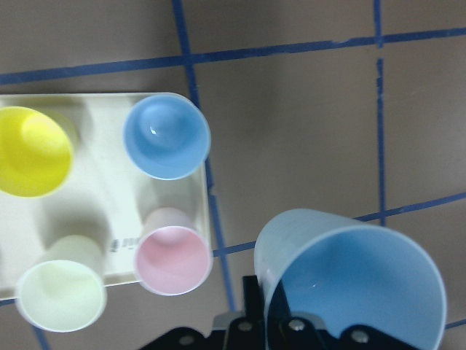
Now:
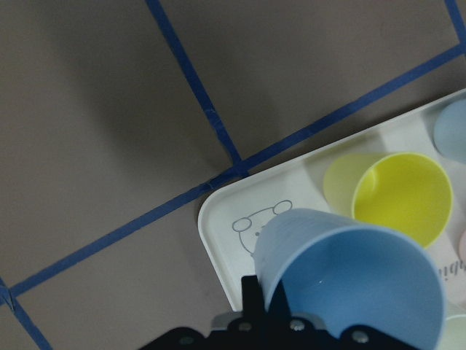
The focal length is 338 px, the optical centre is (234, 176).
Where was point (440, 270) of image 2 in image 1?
[116, 239]
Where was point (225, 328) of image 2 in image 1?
on the gripper
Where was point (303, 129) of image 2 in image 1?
[13, 73]
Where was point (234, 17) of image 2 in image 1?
out of view
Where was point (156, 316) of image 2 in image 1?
out of view
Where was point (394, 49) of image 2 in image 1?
[119, 36]
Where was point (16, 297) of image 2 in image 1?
out of view
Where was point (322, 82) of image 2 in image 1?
[42, 37]
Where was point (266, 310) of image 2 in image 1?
on the gripper
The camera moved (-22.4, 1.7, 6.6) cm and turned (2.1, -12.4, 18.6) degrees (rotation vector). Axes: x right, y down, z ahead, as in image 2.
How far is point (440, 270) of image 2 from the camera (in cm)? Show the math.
Match in image 1: (116, 239)
Lens distortion: small
Corrected for the turn = (116, 239) rotated by (-2.1, 12.4, -18.6) degrees = (218, 271)
Parallax in x = 218 - 440 = -222 px
Pixels from centre = 218 - 234 = -16 px
Depth = (focal length × move right - pixels from centre × move ahead) / parallax = (338 × (-22.4) - (-16) × 6.6) / (-222) = (-7571.2 - (-105.6)) / (-222) = -7465.6 / (-222) = 33.6 cm
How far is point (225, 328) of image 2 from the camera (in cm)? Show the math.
Match in image 1: it moves with the camera, so can't triangulate
Depth by eye ≈ 11.4 cm
